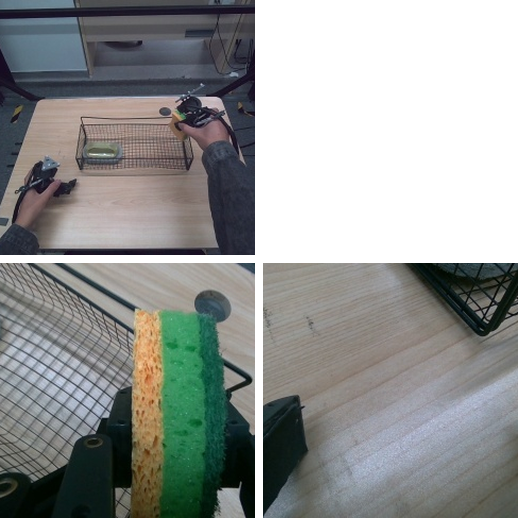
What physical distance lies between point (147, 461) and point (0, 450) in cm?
21.8

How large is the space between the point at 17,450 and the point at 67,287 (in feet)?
0.533

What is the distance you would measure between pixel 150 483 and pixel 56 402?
7.99 inches

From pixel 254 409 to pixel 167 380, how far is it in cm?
23.6

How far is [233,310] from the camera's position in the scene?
29.3 cm

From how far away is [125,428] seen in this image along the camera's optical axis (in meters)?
0.076

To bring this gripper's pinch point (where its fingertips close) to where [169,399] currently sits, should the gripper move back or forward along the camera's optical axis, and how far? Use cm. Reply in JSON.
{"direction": "back", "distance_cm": 4.5}

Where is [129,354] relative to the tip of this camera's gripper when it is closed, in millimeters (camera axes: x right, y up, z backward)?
(-15, 48, -158)

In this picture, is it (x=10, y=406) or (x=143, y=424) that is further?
(x=10, y=406)

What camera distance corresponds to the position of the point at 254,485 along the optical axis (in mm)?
62

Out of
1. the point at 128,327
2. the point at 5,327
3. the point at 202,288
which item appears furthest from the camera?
the point at 202,288

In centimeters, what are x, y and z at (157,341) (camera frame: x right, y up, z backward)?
(1.0, 1.5, -7.1)

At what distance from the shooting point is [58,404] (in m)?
0.251

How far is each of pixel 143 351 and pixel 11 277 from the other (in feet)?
0.944

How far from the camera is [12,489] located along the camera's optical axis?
59 mm

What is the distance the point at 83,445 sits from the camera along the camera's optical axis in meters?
0.071

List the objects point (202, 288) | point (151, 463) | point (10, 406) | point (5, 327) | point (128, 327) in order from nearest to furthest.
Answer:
point (151, 463) → point (128, 327) → point (10, 406) → point (5, 327) → point (202, 288)

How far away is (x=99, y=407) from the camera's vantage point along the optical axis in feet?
0.825

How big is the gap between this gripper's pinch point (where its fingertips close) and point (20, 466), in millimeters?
186

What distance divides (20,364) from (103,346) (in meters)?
0.092

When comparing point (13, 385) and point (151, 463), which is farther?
point (13, 385)

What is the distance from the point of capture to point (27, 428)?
0.243 m

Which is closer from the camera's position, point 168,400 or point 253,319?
point 168,400

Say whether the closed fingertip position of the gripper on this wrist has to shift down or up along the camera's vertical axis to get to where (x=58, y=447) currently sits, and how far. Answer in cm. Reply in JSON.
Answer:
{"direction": "down", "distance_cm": 5.1}

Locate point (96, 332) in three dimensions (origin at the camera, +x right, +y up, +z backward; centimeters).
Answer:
(-3.6, 6.8, -27.6)

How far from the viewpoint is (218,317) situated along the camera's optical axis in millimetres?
290

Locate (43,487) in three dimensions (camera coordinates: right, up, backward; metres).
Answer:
(-0.023, -0.027, -0.066)
